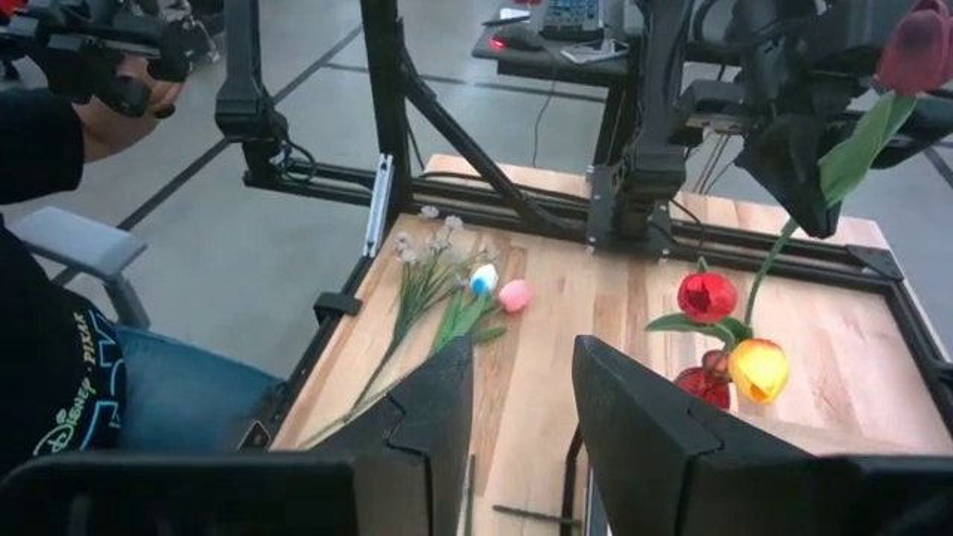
Q1. Where does the dark maroon tulip at (910, 54) sit, left or right, with respect to the gripper? Reply in plain English.
A1. The answer is right.

Q2. To aim the TCP right at the dark maroon tulip at (910, 54), is that up or down in the image? Reply in plain English.
A2. Go up.

Q3. Still short of the dark maroon tulip at (910, 54) after the jaws advance 20 in straight ahead? Write 1 for yes and 0 for no.
A3. 0

